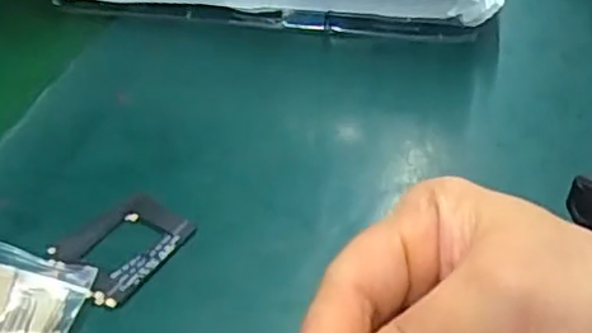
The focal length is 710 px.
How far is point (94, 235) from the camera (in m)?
0.325
